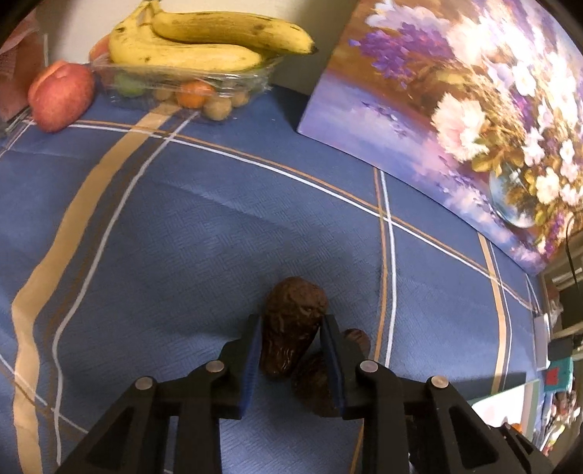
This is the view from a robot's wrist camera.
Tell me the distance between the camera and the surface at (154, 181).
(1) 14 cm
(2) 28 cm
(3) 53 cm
(1)
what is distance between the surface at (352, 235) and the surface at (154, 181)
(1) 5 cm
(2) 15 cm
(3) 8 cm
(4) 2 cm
(2)
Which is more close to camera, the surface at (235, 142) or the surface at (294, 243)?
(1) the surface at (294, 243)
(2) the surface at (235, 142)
(1)
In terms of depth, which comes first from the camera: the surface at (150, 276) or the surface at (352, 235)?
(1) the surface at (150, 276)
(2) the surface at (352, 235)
(1)
